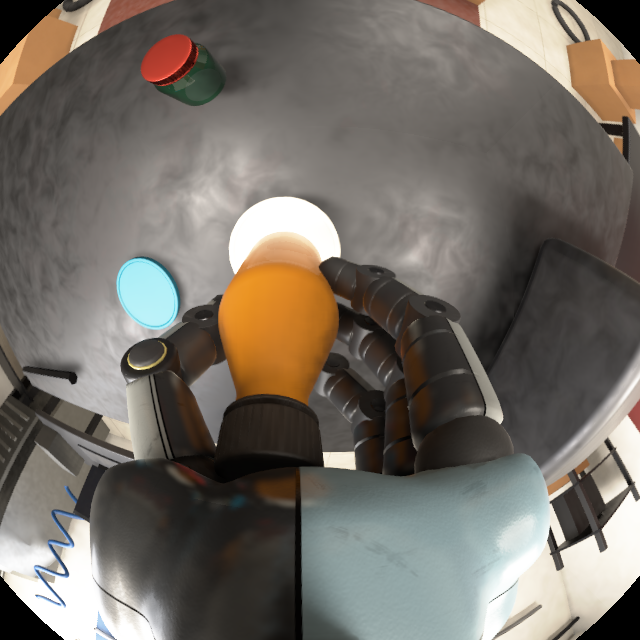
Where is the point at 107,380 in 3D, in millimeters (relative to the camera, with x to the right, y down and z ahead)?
(-531, 151, 442)

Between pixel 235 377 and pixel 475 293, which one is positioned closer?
pixel 235 377

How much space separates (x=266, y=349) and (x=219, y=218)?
0.885ft

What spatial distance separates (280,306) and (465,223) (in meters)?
0.328

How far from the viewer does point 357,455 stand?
0.105m

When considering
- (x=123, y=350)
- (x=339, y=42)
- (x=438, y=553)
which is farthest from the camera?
(x=123, y=350)

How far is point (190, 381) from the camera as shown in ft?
0.340

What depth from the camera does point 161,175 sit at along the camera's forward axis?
243 mm

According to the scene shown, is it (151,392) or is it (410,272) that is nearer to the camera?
(151,392)

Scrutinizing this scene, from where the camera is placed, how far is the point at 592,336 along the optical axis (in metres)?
0.190

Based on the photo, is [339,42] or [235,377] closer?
[235,377]

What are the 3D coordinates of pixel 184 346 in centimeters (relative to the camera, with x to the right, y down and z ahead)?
(-6.3, 1.2, 10.2)

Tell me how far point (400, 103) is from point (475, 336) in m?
0.405

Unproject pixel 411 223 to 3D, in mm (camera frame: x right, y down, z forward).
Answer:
(122, -129, 297)

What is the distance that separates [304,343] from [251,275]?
0.141 ft

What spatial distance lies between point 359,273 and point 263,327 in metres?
0.056

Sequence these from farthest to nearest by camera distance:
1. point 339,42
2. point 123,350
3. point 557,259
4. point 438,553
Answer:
point 123,350, point 557,259, point 339,42, point 438,553

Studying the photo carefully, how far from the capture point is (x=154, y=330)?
1.216ft

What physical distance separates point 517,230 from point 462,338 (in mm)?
385

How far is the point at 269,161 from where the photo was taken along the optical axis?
0.251m

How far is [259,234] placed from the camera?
250 millimetres

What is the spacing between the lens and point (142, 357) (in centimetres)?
8.3

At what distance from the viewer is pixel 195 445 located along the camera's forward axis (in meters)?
0.062
